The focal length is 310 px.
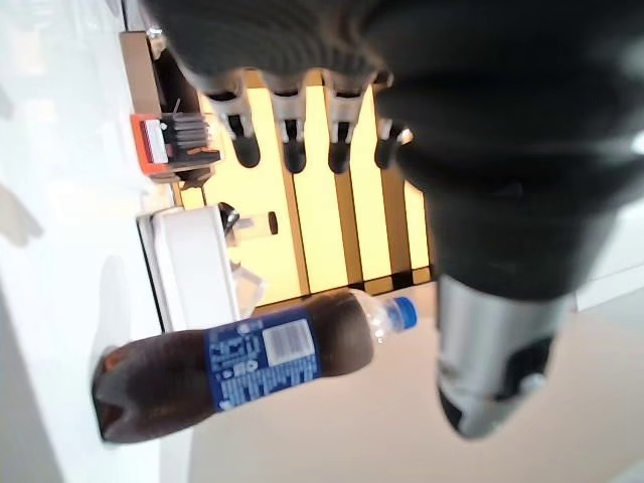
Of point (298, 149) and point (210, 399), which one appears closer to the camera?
point (298, 149)

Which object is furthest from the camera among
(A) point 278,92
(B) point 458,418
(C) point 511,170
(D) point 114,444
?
(D) point 114,444

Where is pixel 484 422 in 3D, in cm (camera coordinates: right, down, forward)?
(3.9, 4.1, 8.0)

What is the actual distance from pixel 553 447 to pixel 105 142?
588mm

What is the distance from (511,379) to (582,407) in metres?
0.485

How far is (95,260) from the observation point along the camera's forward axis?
24.1cm

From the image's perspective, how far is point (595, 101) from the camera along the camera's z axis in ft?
0.141

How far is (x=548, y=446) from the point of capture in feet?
1.198

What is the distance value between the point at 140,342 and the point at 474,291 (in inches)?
9.21

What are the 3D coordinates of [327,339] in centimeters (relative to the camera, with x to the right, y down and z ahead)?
(-0.1, 6.0, 23.6)

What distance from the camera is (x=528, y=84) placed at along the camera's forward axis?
0.044 metres

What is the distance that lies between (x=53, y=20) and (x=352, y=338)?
0.329m

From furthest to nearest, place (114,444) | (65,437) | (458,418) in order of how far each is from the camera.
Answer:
(114,444)
(65,437)
(458,418)

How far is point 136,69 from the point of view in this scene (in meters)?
0.483

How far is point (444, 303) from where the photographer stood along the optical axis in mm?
72

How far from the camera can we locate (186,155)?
0.462m

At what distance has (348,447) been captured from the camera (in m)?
0.396

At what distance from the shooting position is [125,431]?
0.656 ft

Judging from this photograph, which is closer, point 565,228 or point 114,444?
point 565,228

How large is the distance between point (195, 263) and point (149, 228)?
0.068 m

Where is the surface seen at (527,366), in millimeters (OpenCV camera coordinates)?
(43, 23, 69)

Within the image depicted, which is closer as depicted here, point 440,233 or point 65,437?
point 440,233
